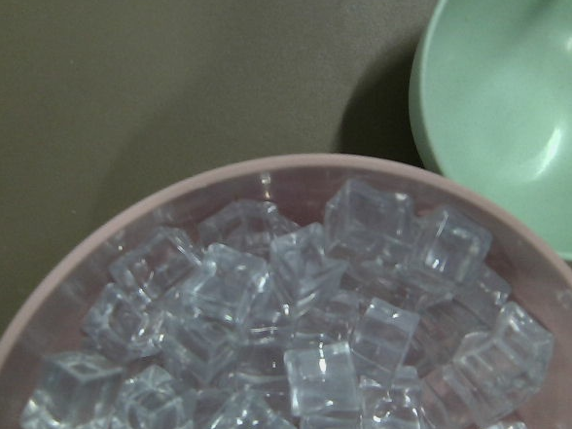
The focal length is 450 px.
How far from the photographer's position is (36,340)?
148 mm

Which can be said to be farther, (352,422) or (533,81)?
(533,81)

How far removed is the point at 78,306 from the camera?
0.508ft

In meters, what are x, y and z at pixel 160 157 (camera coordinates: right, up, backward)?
(-0.060, 0.028, -0.216)

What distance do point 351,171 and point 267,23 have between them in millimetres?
117

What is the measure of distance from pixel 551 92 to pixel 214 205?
183 mm

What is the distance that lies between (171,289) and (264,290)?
3.2cm

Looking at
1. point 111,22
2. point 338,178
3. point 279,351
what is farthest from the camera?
point 111,22

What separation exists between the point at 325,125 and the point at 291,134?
0.058ft

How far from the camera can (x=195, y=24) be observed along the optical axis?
21.5cm

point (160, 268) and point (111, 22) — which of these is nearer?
point (160, 268)

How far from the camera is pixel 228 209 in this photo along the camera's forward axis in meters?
0.154

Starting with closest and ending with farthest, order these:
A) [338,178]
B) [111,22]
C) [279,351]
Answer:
[338,178] < [279,351] < [111,22]

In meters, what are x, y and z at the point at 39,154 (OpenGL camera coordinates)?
(-0.116, 0.028, -0.210)

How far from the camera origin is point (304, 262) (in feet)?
0.509

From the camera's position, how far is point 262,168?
149 mm

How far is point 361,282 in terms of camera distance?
15.7cm

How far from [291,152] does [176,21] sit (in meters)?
0.083

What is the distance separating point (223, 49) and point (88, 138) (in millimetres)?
78

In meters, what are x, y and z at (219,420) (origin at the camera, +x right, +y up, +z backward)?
(-0.025, -0.076, -0.167)

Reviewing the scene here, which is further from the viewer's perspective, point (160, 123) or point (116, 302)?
point (160, 123)

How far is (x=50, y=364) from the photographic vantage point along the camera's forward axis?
0.151m

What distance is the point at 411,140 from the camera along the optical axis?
228 mm
